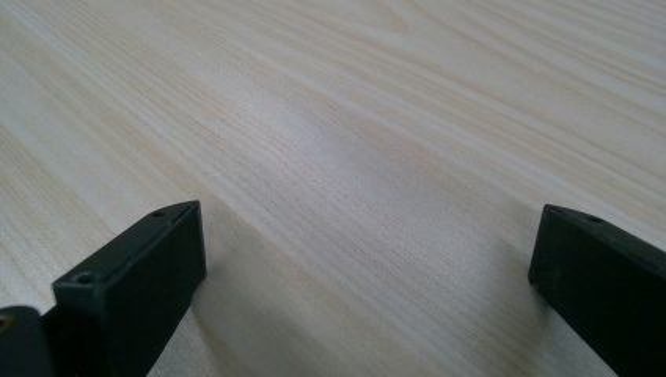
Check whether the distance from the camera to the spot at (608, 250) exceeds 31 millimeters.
yes
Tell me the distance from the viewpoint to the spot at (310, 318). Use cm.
9.4 centimeters.
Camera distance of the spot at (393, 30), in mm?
146 millimeters, roughly.
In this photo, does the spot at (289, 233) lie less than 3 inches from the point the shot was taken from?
no
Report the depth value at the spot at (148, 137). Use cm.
About 12.2 centimeters from the camera.
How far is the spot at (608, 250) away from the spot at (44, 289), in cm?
Roughly 14.1 centimeters in a straight line.
